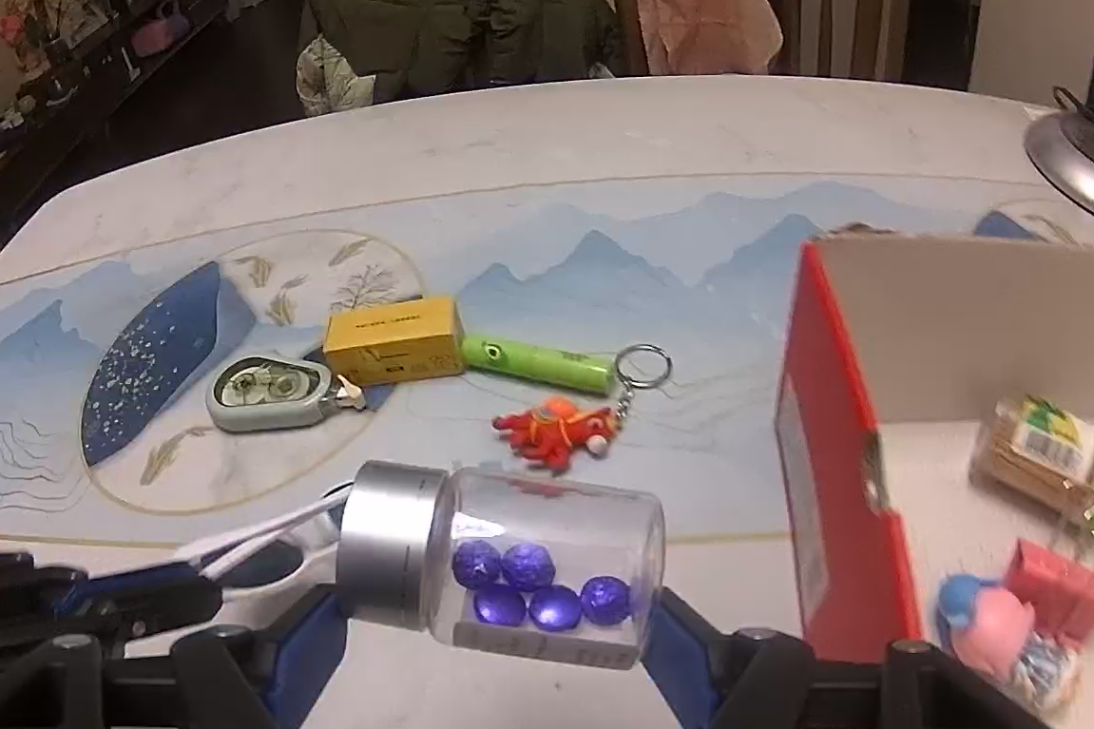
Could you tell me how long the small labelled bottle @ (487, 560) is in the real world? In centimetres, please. 6
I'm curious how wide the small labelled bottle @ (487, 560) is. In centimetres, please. 3
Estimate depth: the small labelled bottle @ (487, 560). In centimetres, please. 13
